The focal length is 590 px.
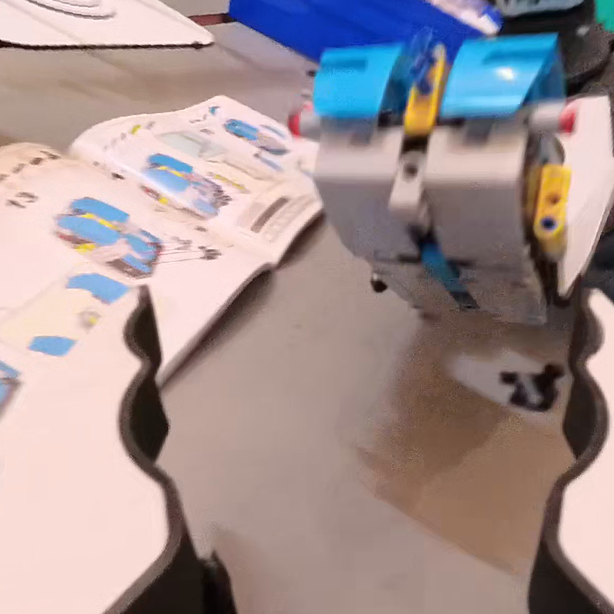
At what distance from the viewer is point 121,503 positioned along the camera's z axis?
0.257 ft

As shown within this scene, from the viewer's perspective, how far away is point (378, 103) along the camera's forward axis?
0.154 metres

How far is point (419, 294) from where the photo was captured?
215 millimetres

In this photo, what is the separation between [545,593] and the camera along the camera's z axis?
0.227 ft

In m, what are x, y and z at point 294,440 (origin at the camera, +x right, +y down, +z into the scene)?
(-0.003, 0.054, 0.235)

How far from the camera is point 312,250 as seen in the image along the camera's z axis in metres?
0.352

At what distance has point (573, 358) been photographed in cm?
11.8

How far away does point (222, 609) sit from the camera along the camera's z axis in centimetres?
17.4

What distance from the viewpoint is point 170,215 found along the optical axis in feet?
0.993

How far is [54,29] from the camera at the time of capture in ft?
1.537
